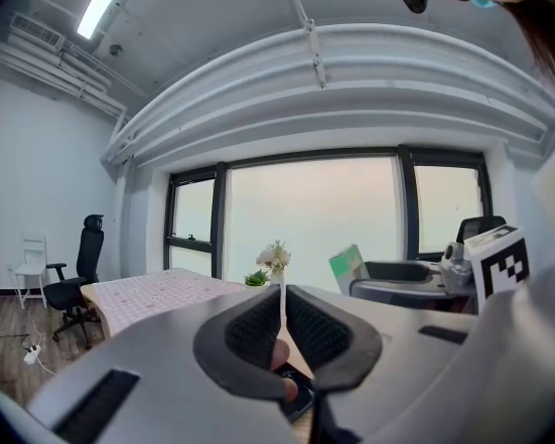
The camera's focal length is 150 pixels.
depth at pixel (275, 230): 1.34 m
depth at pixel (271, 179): 1.37 m
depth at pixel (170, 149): 1.45 m
